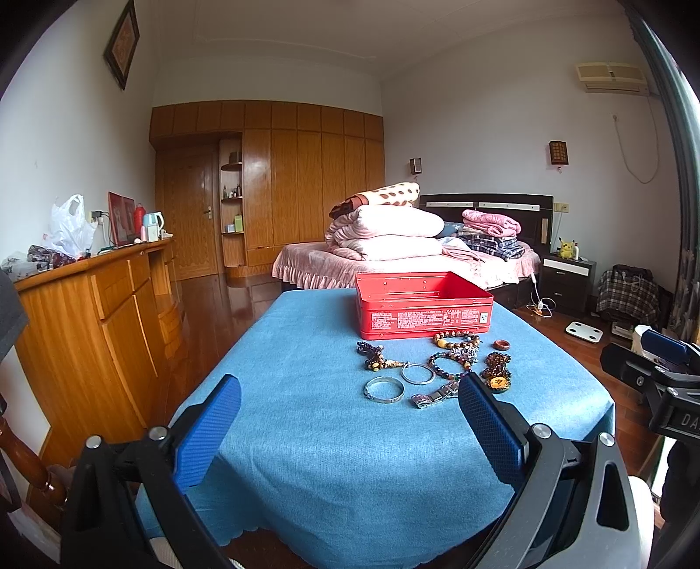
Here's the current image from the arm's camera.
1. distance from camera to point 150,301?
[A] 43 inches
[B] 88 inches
[A]
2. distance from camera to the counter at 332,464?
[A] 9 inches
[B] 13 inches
[A]
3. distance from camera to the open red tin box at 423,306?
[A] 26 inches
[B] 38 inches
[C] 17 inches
[C]
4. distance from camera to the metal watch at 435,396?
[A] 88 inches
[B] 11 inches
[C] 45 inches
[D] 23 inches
[B]
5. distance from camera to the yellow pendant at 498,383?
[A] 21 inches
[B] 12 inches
[B]
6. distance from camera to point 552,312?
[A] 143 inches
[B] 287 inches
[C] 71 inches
[C]
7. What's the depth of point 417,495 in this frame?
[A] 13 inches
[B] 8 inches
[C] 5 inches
[B]
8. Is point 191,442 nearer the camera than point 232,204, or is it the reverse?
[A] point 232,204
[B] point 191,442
[B]
